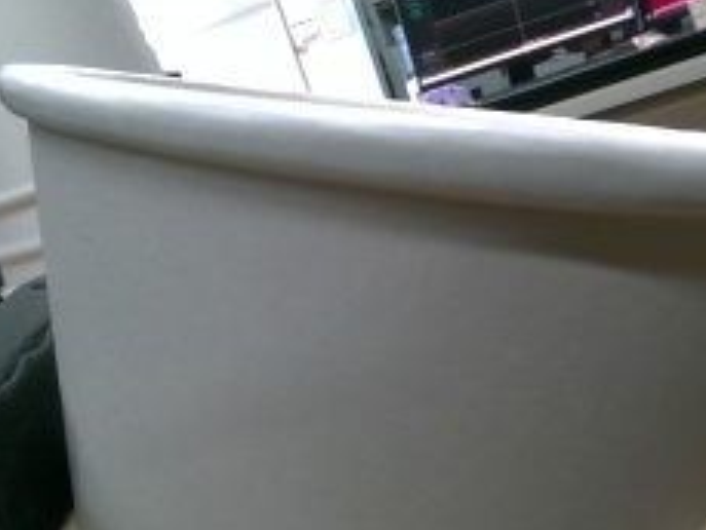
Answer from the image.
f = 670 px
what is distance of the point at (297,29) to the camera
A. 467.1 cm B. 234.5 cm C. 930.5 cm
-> A
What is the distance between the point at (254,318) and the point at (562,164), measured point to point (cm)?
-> 2.4 cm
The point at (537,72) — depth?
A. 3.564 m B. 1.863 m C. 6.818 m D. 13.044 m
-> B
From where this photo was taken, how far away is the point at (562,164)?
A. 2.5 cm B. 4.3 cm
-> B
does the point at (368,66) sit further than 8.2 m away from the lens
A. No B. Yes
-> A
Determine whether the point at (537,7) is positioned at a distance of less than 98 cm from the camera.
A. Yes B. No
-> B
